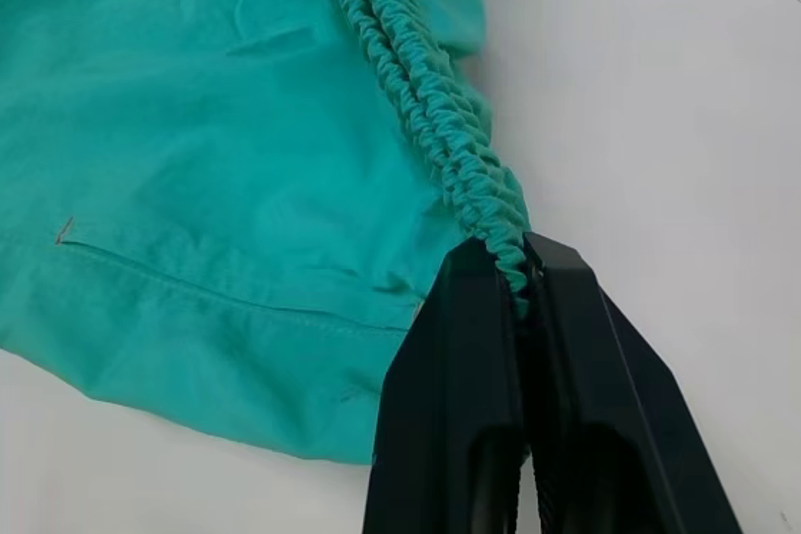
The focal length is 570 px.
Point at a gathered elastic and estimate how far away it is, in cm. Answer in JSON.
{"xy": [426, 99], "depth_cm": 9.1}
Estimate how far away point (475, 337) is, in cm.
6.5
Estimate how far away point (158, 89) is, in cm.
17.3
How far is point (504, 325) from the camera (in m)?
0.068
